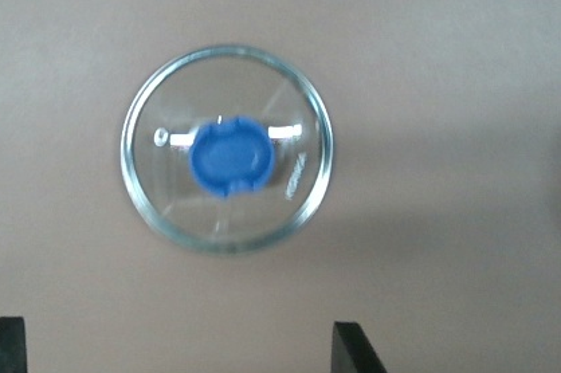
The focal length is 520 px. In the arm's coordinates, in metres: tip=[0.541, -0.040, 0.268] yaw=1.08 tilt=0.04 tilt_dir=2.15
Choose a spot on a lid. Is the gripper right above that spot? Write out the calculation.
Lid: pixel (224, 148)
Where the gripper would land: (194, 211)
Offset right in the picture: about 0.024 m
Offset up in the picture: about 0.055 m
Picture right, in the arm's axes = (cos(yaw), sin(yaw)) = (cos(1.08), sin(1.08)) = (0.471, 0.882)
Picture up, in the arm's axes = (-sin(yaw), cos(yaw)) = (-0.882, 0.471)
Move = offset right * picture right + offset up * picture up = 0.024 * (0.471, 0.882) + 0.055 * (-0.882, 0.471) = (-0.037, 0.047) m
Goal = tip + move = (0.541, -0.040) + (-0.037, 0.047) = (0.504, 0.007) m
Distance to move = sqrt((-0.037)^2 + 0.047^2) = 0.060 m
Lined up (within 0.02 m)? 0.060 >= 0.02, so no
